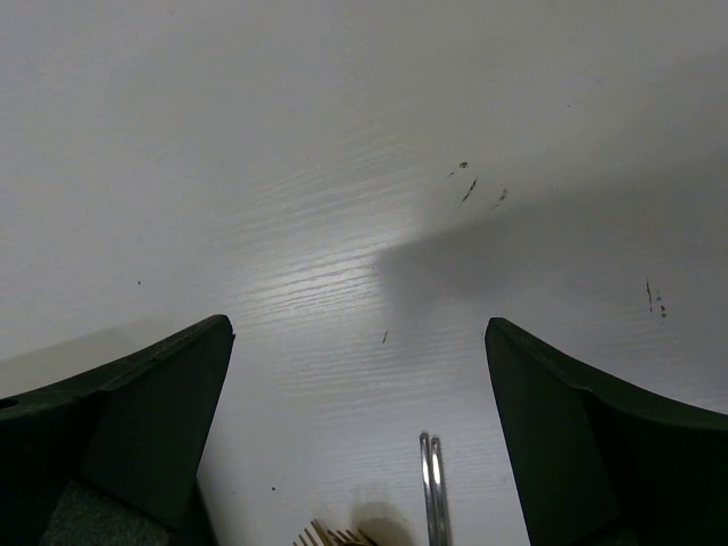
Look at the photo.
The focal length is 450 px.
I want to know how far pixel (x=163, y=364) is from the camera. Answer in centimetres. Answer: Its depth is about 10.2 cm.
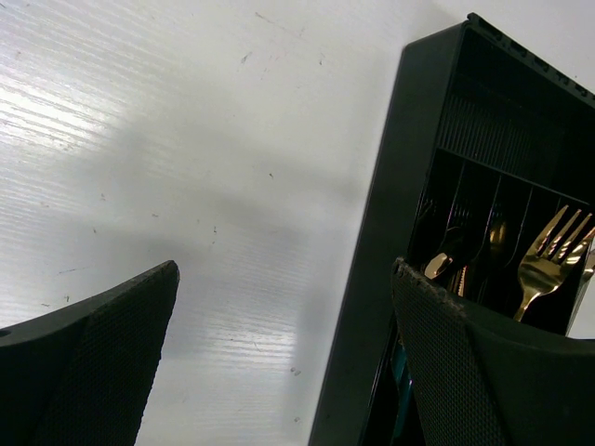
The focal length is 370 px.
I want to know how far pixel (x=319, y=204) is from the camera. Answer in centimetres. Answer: Its depth is about 24.9 cm.
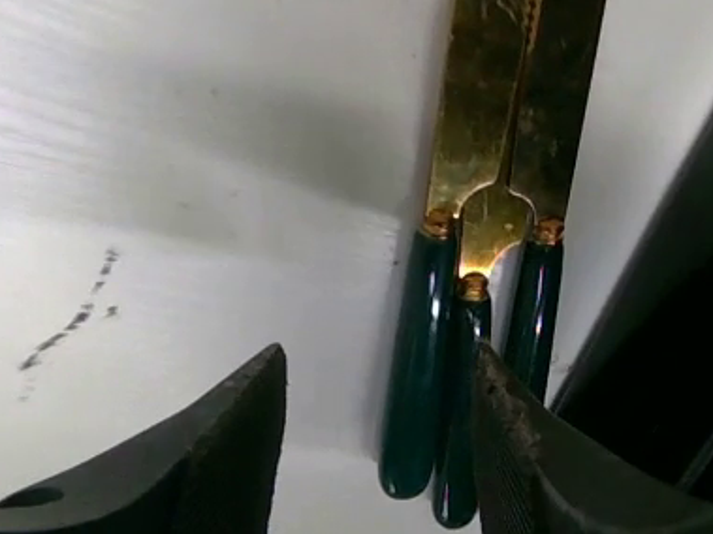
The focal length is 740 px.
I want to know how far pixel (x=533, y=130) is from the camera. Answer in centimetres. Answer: Its depth is about 15.9 cm.
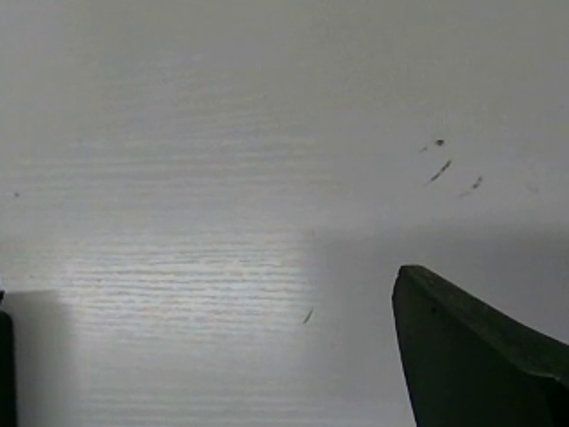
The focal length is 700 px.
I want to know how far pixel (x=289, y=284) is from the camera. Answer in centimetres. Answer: Its depth is about 30.0 cm.
